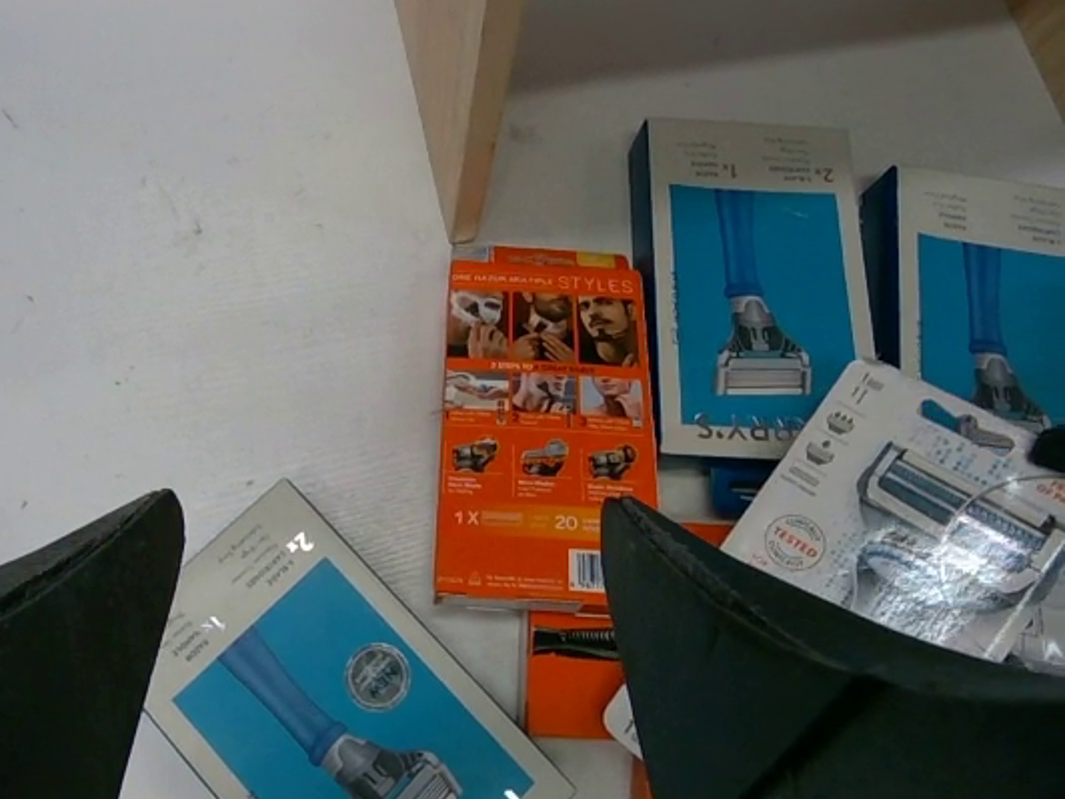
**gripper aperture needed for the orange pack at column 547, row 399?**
3.9 inches

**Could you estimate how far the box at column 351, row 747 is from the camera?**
13.2 inches

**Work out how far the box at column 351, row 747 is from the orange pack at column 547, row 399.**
7.0 inches

